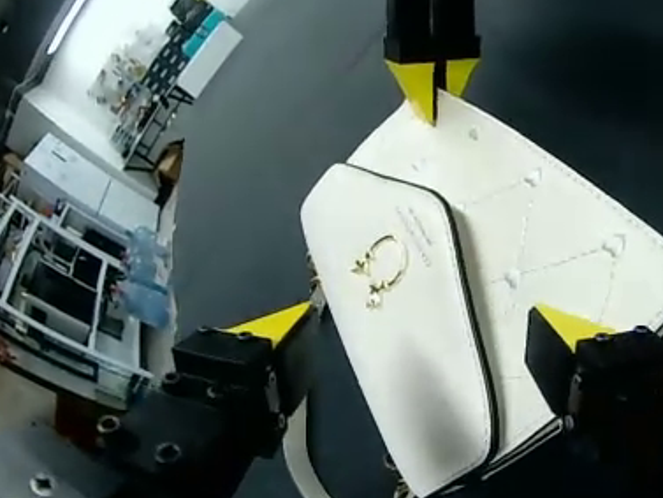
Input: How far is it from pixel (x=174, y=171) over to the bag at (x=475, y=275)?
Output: 5.57 metres
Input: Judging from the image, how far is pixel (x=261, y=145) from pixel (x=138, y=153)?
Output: 5.48 metres
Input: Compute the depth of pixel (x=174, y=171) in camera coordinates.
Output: 5.07 metres
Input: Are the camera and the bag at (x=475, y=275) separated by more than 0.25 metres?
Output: no
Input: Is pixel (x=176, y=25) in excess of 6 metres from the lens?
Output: no
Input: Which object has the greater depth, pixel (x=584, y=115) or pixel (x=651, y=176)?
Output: pixel (x=584, y=115)
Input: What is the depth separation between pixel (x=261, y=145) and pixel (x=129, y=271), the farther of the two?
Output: 2.73 metres
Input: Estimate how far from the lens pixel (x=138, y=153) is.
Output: 5.02 metres
